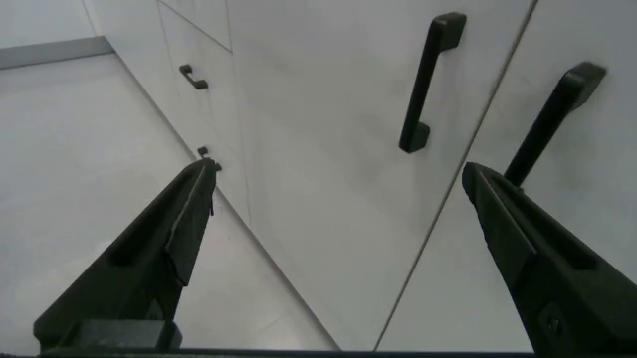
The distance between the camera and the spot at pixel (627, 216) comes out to 177 millimetres.
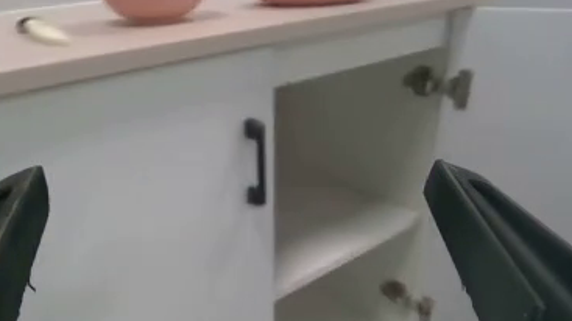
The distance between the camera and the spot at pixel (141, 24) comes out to 585 millimetres.
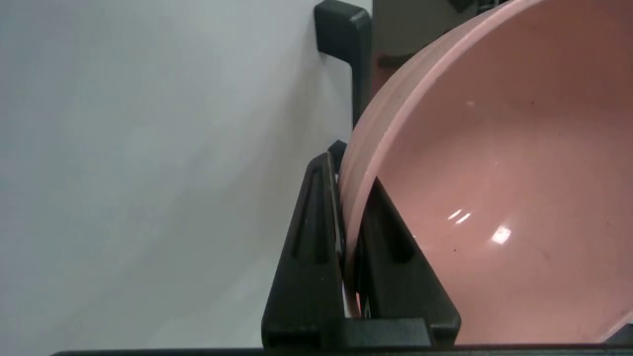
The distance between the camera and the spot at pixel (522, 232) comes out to 152 millimetres.
